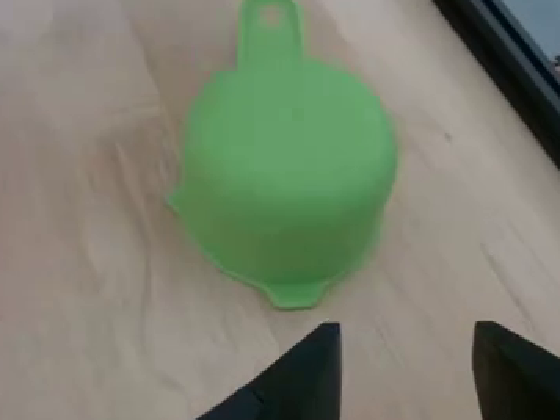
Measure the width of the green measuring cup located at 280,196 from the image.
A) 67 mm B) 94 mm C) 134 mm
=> A
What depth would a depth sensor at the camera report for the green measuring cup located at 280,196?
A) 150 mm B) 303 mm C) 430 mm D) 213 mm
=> A
